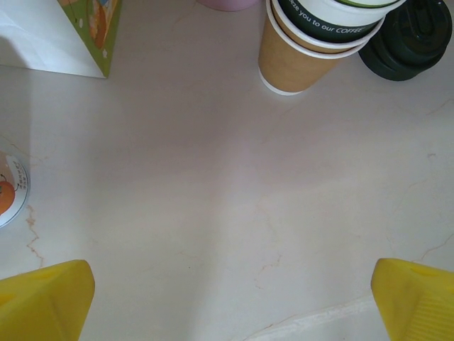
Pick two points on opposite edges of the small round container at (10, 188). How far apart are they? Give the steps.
True size ≈ 5.2 cm
Edges: (14, 157), (14, 217)
Size in the image = 217 − 157 = 60 px
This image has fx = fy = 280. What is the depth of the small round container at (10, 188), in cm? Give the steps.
Depth = focal length × true size / size in the image = 280 × 5.2 / 60 = 24.3 cm
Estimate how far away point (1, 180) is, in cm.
21.2
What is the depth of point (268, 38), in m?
0.23
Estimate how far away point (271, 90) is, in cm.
29.5
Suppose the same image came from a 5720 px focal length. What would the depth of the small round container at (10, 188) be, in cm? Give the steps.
Depth = focal length × true size / size in the image = 5720 × 5.2 / 60 = 495.7 cm
